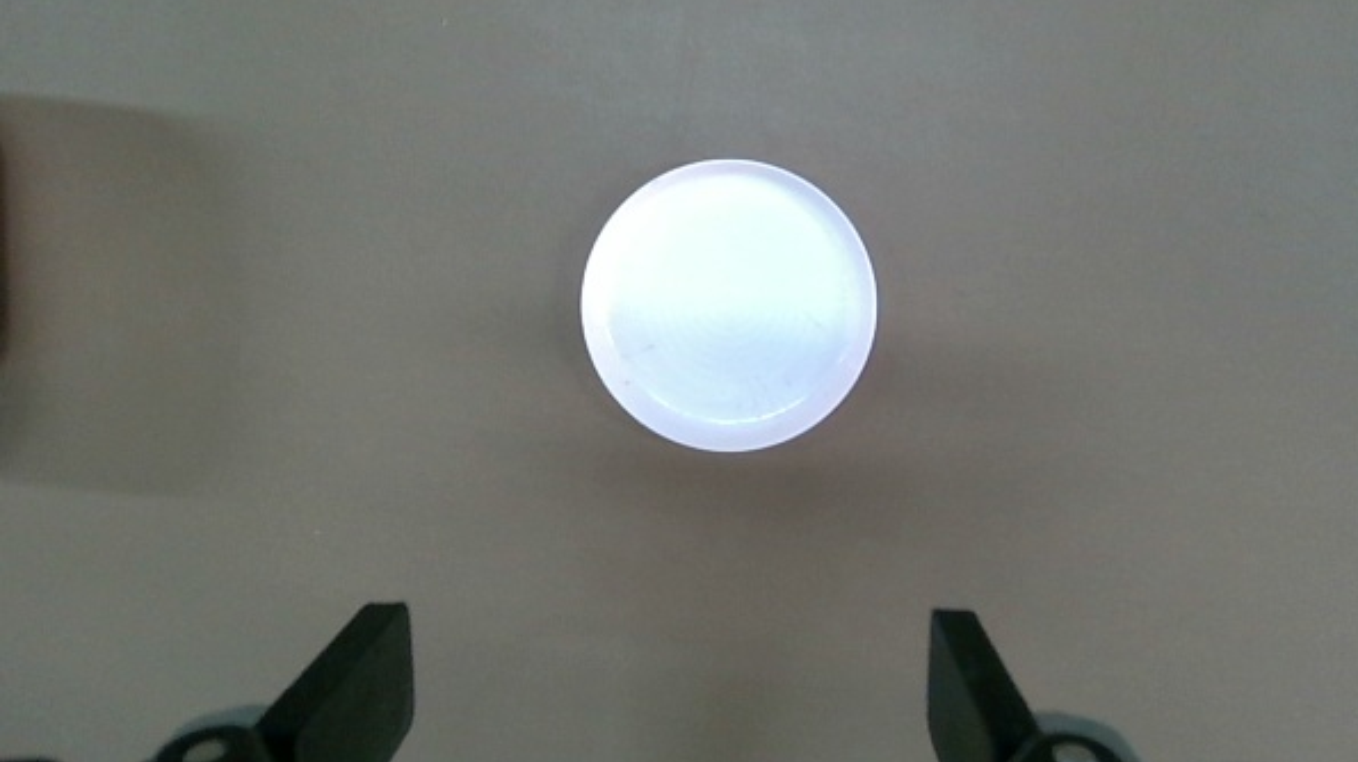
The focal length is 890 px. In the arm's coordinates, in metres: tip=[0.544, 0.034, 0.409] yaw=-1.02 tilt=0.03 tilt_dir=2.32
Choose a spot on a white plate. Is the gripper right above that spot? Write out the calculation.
White plate: pixel (724, 309)
Spot straight below the gripper: (730, 326)
Offset right in the image ≈ -0.003 m
Offset up in the image ≈ 0.012 m
Image right, in the arm's axes = (cos(yaw), sin(yaw)) = (cos(-1.02), sin(-1.02)) = (0.523, -0.852)
Image up, in the arm's axes = (-sin(yaw), cos(yaw)) = (0.852, 0.523)
Move = offset right × image right + offset up × image up = -0.003 × (0.523, -0.852) + 0.012 × (0.852, 0.523) = (0.009, 0.009) m
New position = tip + move = (0.544, 0.034) + (0.009, 0.009) = (0.553, 0.043) m
Distance to move = √(0.009² + 0.009²) = 0.013 m
Lined up (within 0.02 m)? 0.013 < 0.02, so yes
